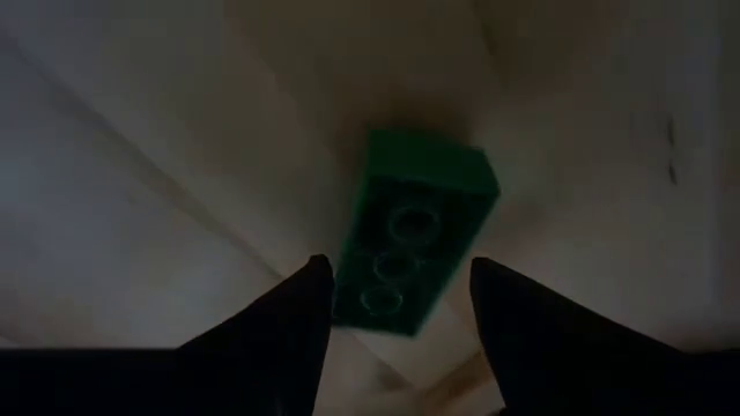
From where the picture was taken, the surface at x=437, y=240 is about 0.096 m away.
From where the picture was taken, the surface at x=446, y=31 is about 0.085 m away.
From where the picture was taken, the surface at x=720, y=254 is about 0.133 m away.
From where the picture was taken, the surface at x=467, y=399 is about 0.201 m away.
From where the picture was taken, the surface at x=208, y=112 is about 0.098 m away.
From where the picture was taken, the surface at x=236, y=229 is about 0.126 m away.
